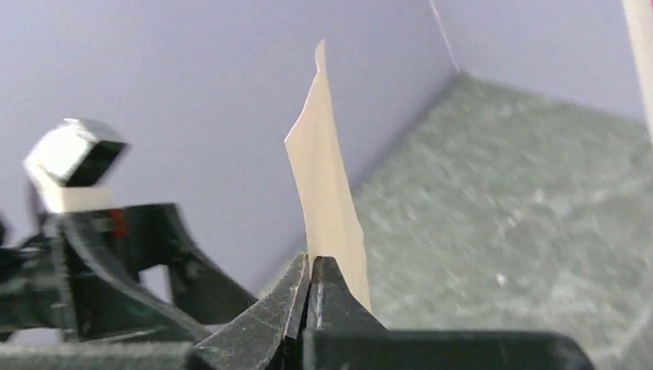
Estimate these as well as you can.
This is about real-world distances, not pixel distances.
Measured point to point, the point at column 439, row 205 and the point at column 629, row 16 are 52.9 centimetres apart.
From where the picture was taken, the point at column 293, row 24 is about 70.3 centimetres away.
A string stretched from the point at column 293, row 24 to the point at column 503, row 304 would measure 47.9 centimetres.
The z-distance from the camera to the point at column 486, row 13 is 69.9 centimetres.
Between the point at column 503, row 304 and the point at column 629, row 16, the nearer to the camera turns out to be the point at column 629, row 16.
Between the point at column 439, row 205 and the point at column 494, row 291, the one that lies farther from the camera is the point at column 439, row 205.
